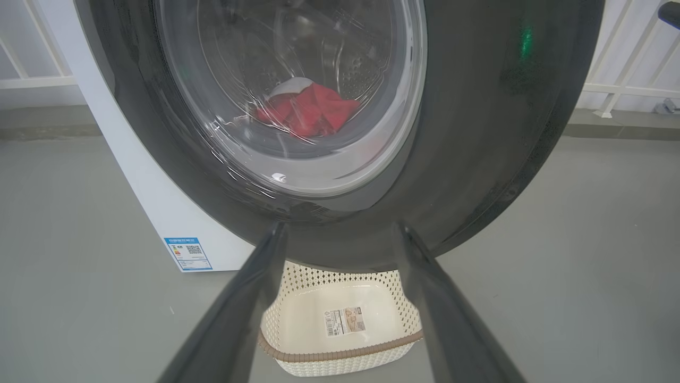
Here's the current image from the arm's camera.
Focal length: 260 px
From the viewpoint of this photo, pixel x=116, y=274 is 595 mm away.
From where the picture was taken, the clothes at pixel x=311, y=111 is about 456 mm away.
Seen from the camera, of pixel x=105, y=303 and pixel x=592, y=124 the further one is pixel x=592, y=124.
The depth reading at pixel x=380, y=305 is 535 mm.
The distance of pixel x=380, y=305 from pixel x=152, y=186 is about 484 mm.
